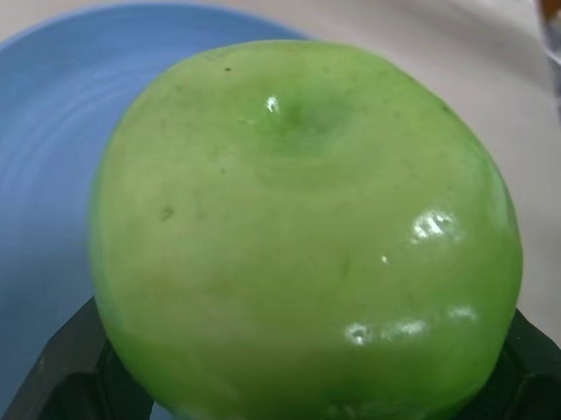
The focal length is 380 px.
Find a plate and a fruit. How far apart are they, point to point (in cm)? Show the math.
Plate: pixel (8, 206), depth ≈ 11.8 cm
Fruit: pixel (304, 252), depth ≈ 5.3 cm
Offset across the image ≈ 8.4 cm
Depth offset = 11.8 - 5.3 = 6.5 cm
Total distance = sqrt(offset across the image^2 + depth offset^2) = sqrt(8.4^2 + 6.5^2) = 10.6 cm
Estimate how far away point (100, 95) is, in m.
0.15
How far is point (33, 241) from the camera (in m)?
0.12
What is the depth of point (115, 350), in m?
0.06
